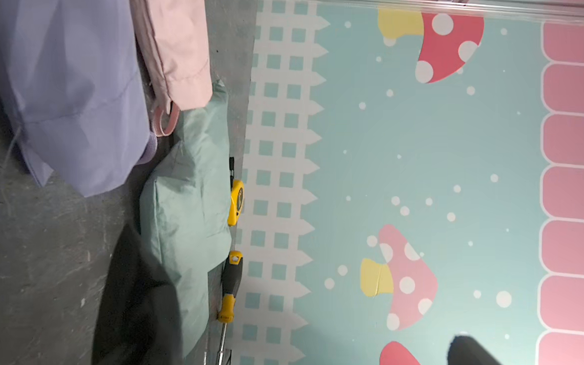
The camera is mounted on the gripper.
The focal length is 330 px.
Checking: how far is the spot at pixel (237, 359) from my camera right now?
70.5 cm

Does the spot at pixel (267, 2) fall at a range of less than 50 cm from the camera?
Nope

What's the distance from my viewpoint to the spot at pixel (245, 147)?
72.6 cm

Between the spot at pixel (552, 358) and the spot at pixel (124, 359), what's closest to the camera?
The spot at pixel (124, 359)

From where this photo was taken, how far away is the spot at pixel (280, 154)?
72.1 cm

